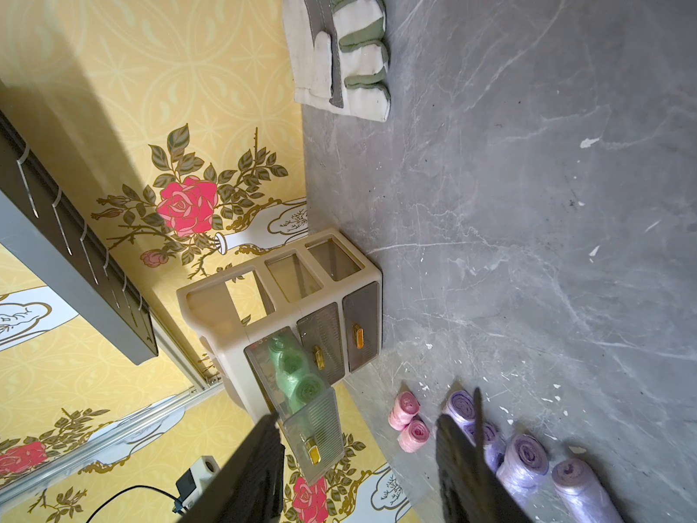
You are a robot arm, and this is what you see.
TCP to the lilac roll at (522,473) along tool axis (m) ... 0.11
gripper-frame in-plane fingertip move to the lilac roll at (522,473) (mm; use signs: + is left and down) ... (-171, 220)
